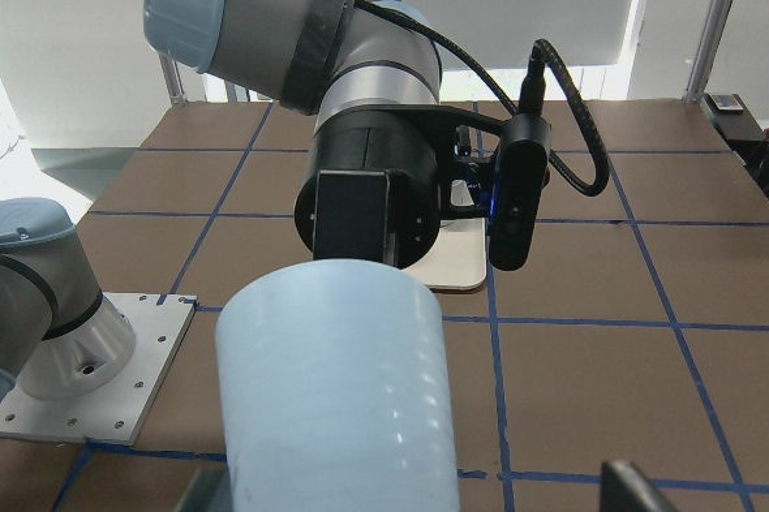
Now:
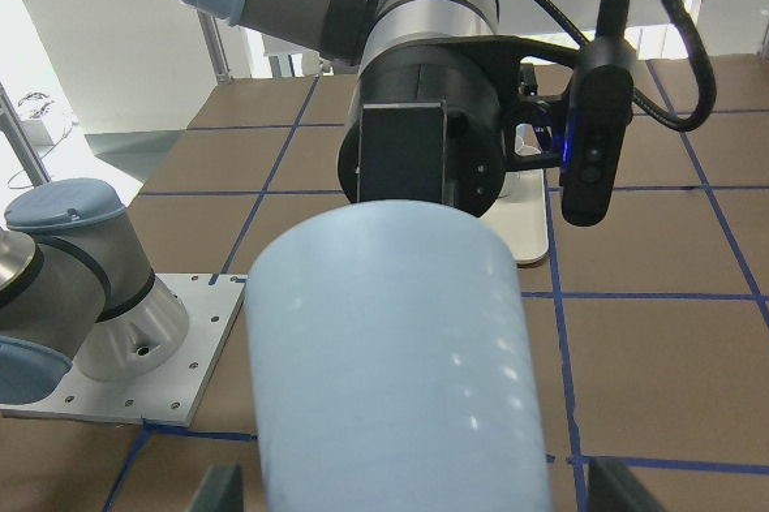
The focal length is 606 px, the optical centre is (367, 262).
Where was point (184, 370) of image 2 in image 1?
[129, 389]
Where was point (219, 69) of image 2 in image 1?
[174, 91]
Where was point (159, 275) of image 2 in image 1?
[107, 294]
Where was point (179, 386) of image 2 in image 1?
[123, 405]
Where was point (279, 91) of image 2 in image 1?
[233, 115]
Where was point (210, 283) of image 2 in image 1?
[158, 303]
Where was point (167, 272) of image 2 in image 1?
[115, 292]
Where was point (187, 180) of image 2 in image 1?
[137, 200]
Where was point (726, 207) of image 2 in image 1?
[649, 241]
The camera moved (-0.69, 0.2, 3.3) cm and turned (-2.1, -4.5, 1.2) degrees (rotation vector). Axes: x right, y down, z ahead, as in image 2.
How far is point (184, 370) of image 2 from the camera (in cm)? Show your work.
Same point in image 1: (129, 389)
Lens distortion: small
With the camera's turn undone = (129, 389) rotated by (2.1, 4.5, -1.2) degrees = (186, 367)
Parallax in y = 367 − 370 = -3 px, too small to triangulate
Depth ≈ 75.2 cm
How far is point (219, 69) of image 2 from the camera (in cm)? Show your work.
Same point in image 1: (174, 91)
Lens distortion: small
With the camera's turn undone = (174, 91) rotated by (2.1, 4.5, -1.2) degrees = (220, 74)
Parallax in y = 74 − 69 = 5 px, too small to triangulate
Depth ≈ 141.0 cm
